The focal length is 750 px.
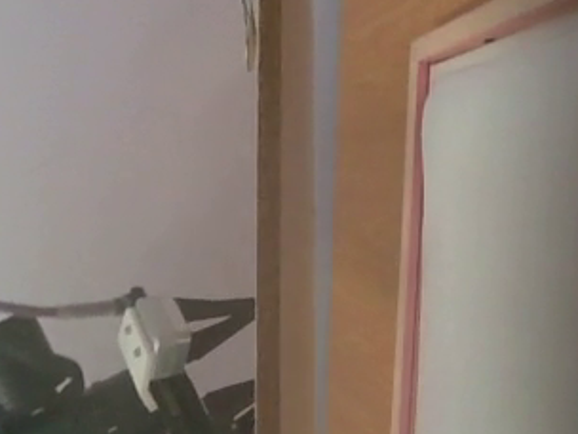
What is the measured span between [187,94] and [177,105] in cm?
1.6

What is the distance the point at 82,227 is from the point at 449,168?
1.401ft

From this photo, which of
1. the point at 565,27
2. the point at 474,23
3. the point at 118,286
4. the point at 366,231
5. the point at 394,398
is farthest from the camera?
the point at 118,286

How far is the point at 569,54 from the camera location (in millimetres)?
371

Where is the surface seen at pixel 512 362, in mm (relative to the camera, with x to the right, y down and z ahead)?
(123, 80, 408)

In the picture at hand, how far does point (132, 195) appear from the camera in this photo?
79.0 cm

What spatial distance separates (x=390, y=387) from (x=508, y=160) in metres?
0.248

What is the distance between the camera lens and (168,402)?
0.480 metres

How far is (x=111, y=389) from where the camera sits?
504mm

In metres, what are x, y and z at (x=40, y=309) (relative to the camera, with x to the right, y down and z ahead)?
(-0.259, 0.096, 0.769)

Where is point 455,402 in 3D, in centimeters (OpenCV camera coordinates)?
(10.7, 11.9, 47.5)

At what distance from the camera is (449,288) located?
0.493 metres

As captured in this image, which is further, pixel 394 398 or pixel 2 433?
pixel 394 398

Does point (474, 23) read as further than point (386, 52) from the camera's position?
No

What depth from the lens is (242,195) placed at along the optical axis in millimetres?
815

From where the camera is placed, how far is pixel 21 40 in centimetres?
76.1

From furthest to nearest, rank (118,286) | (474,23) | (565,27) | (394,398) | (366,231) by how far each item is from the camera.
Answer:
(118,286) → (366,231) → (394,398) → (474,23) → (565,27)

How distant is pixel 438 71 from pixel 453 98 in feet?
0.115

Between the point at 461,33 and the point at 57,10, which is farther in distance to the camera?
the point at 57,10

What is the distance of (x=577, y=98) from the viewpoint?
36.4 cm

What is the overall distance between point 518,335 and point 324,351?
0.425 meters

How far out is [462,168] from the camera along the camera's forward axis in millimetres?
482

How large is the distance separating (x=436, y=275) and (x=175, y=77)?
40.1 centimetres
